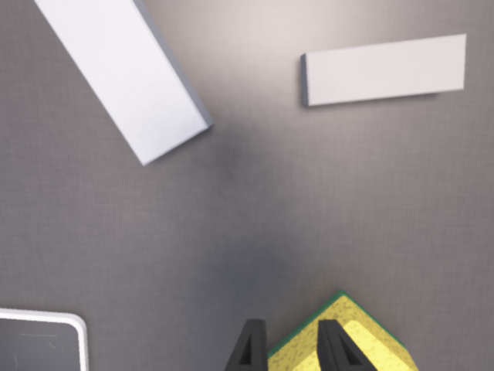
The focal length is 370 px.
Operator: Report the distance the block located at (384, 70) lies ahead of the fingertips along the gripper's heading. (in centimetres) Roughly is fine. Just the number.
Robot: 11
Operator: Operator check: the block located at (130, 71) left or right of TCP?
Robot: left
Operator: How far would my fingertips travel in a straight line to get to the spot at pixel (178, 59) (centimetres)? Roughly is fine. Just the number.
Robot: 16
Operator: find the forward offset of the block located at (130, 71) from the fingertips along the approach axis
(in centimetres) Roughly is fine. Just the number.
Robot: 11
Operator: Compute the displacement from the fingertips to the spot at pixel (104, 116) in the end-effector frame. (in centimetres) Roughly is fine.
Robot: left 9, then up 4, then forward 14
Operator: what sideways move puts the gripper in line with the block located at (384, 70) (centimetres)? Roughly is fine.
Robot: right 5
